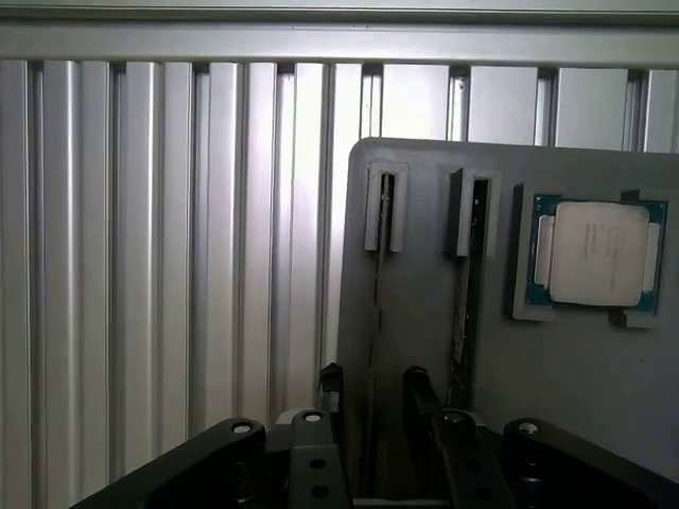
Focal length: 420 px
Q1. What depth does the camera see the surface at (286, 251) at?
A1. Around 19.7 cm.

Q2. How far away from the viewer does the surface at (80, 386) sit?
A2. Around 20.2 cm.

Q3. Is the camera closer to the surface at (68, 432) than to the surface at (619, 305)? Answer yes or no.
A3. No.

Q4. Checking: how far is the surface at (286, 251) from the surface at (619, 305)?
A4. Around 14.4 cm.

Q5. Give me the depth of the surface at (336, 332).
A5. Around 19.5 cm.

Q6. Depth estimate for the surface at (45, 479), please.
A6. Around 20.7 cm.

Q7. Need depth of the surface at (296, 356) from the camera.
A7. Around 19.7 cm.

